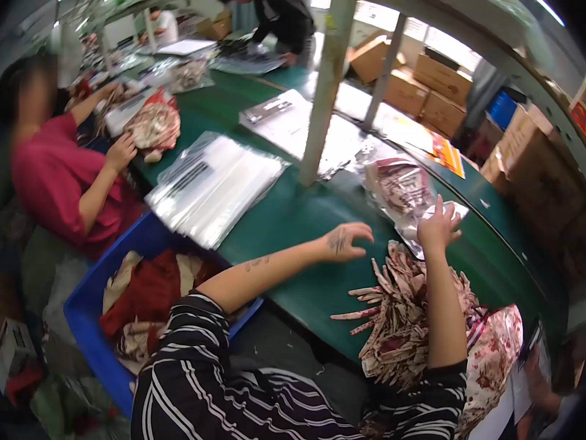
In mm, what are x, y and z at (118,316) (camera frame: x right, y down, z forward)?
(-582, 322, 536)

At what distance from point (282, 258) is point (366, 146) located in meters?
0.606

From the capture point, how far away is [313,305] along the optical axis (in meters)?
0.506

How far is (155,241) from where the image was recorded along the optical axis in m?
0.793

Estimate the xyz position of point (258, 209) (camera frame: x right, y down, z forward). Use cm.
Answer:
(-9.4, -2.8, 60.7)

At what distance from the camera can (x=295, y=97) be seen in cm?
85.3

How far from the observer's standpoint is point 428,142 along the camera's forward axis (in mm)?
880

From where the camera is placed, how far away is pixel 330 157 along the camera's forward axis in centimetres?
74.3

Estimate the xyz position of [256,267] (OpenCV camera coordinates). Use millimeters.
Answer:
(-67, 86, 405)

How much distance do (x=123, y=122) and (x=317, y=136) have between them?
0.847m

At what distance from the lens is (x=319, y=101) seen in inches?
16.72

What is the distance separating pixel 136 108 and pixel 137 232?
0.600 metres

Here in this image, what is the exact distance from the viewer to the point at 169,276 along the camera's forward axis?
2.237 ft

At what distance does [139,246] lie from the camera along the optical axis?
0.745m

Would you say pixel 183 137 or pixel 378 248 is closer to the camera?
pixel 378 248

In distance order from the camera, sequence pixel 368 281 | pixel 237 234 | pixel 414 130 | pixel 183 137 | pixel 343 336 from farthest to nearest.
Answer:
pixel 414 130
pixel 183 137
pixel 237 234
pixel 368 281
pixel 343 336

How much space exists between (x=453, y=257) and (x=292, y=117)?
77.7 cm

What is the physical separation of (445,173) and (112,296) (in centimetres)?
134.9

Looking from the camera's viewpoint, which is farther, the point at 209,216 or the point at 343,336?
the point at 209,216

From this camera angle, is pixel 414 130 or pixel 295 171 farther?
pixel 414 130

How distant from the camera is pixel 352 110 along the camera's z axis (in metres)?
0.868

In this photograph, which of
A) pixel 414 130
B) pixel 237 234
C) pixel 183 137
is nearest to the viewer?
pixel 237 234

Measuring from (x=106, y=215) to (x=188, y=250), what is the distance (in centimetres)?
36.8
